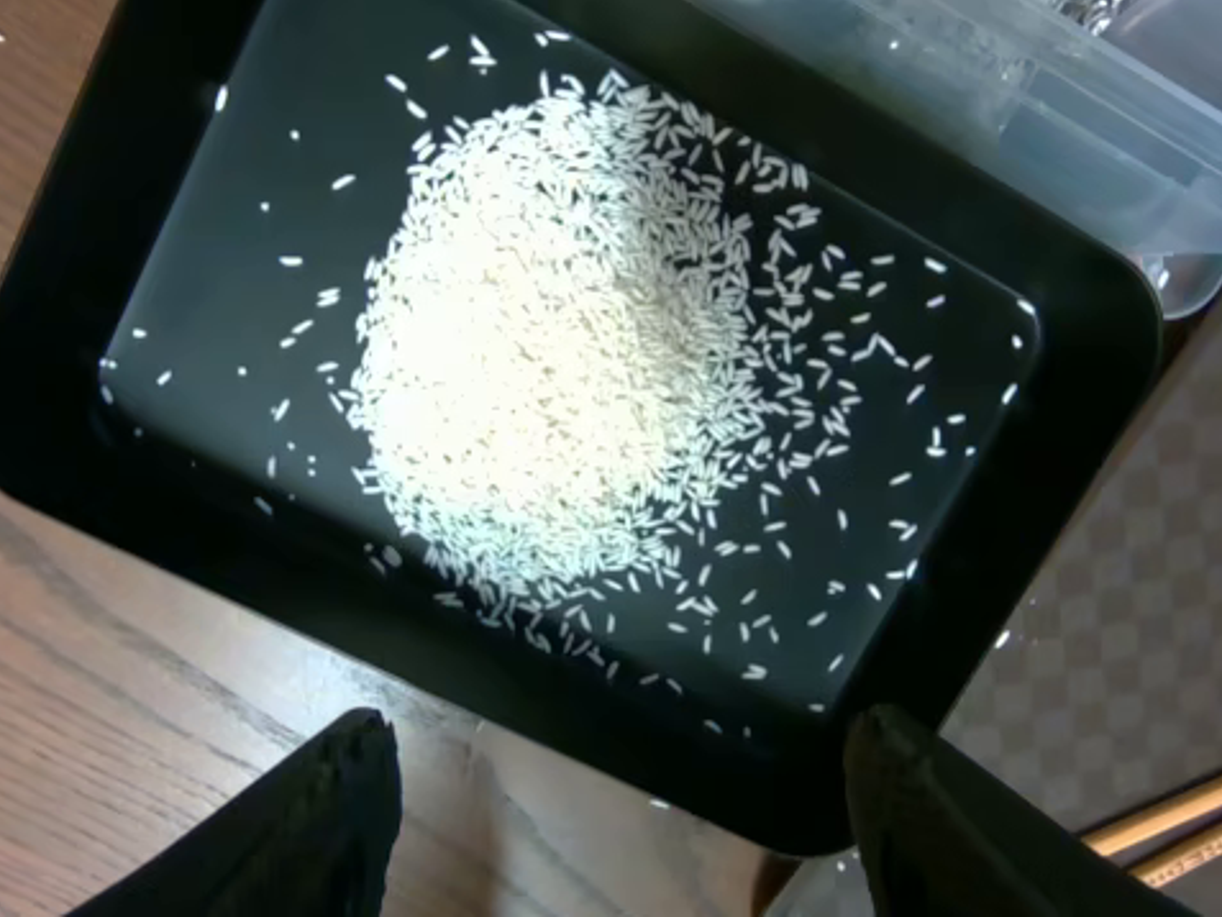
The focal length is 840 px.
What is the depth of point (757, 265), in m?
0.249
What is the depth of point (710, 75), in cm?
23.0
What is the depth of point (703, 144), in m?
0.243
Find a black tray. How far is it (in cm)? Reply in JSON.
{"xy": [157, 485], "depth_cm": 24.7}
